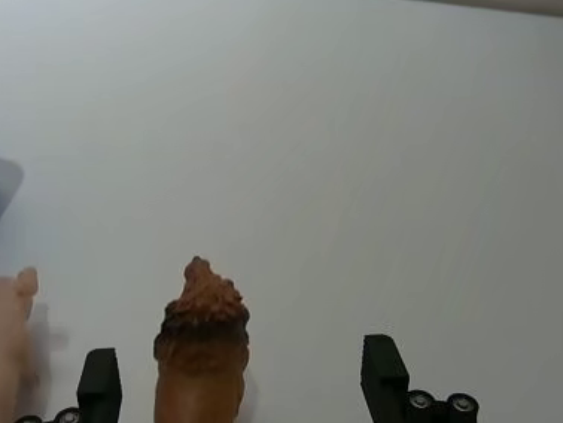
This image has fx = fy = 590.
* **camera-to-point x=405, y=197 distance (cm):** 34
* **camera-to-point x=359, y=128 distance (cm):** 38
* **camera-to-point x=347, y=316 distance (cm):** 28
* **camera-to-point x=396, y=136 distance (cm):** 38
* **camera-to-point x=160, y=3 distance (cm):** 45
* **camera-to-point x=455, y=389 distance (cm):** 26
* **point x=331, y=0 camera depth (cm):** 47
